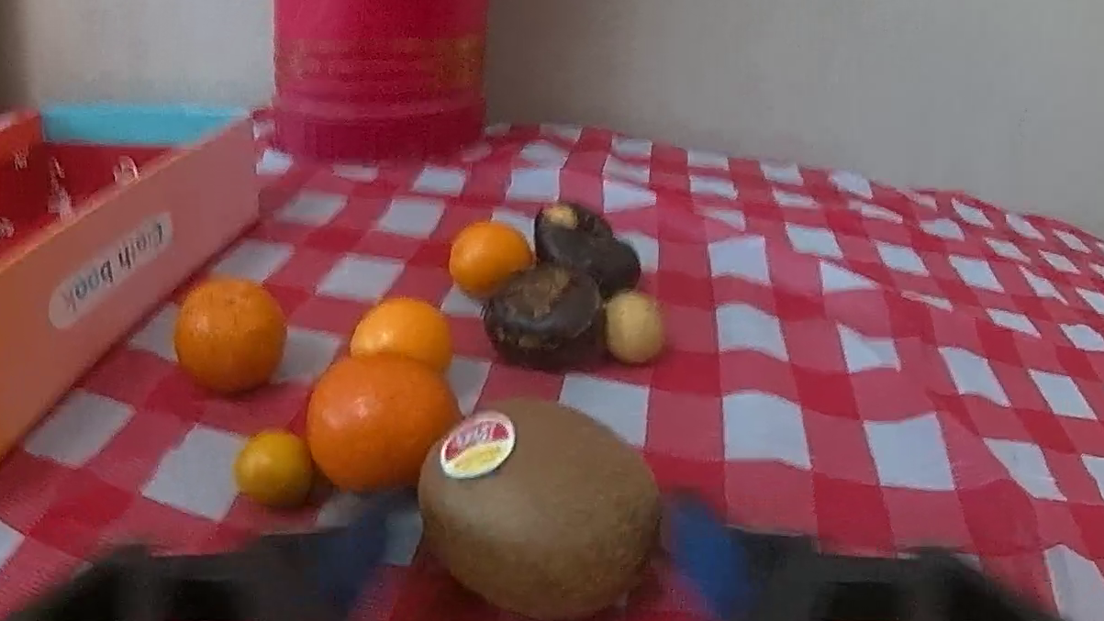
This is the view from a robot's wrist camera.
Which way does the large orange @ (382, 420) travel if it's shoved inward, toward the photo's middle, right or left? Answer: right
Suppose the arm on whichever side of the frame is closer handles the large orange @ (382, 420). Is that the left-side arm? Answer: yes
